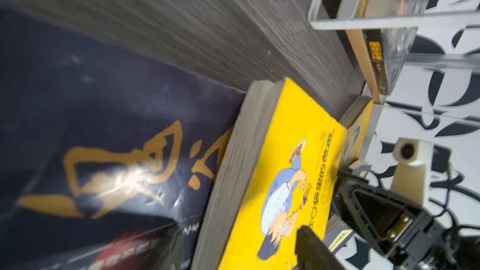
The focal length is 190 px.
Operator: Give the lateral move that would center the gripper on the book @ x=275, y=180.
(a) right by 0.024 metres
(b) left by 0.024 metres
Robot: (a)
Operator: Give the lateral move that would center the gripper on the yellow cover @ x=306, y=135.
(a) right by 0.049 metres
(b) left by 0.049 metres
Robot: (a)
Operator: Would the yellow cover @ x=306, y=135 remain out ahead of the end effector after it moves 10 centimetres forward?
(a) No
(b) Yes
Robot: (a)
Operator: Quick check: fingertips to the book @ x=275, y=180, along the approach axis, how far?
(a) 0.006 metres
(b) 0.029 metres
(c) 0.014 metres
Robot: (b)
